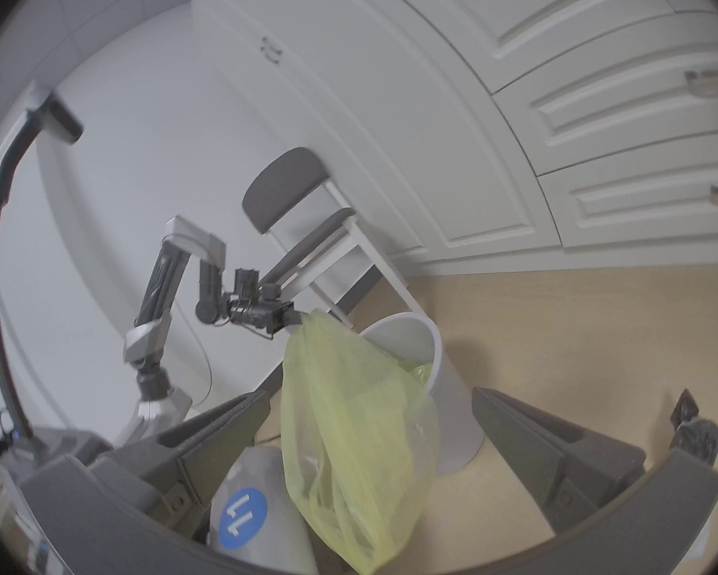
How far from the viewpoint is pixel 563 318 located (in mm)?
360

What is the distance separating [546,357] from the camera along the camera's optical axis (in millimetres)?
337

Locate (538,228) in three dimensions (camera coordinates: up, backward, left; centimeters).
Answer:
(13.5, -41.4, -41.8)

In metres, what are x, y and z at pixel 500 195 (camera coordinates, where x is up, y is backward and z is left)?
(0.212, -0.433, -0.328)

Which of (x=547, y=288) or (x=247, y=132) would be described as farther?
(x=247, y=132)

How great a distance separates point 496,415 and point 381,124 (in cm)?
65.2

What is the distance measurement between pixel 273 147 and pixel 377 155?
2.476ft

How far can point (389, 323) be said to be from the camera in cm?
38.9

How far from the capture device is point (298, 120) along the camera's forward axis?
69.5cm

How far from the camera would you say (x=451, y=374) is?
0.844 feet

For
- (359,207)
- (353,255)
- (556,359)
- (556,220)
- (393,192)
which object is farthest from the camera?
(353,255)

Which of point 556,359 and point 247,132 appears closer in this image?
point 556,359

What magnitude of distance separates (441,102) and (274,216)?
73.0 cm

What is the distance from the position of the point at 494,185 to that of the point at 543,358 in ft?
1.267

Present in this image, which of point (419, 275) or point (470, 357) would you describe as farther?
point (419, 275)

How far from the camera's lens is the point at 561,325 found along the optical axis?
0.353 metres

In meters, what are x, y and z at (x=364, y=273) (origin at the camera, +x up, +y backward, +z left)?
(0.083, -1.283, -0.035)

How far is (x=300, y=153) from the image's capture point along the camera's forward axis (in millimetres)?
788

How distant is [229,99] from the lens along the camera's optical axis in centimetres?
89.0

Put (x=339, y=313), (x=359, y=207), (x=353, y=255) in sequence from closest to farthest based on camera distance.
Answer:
1. (x=359, y=207)
2. (x=339, y=313)
3. (x=353, y=255)

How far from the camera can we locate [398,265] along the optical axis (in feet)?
3.446

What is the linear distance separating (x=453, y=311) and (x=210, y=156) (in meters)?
1.322

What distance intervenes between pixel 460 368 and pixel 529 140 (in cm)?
50.6
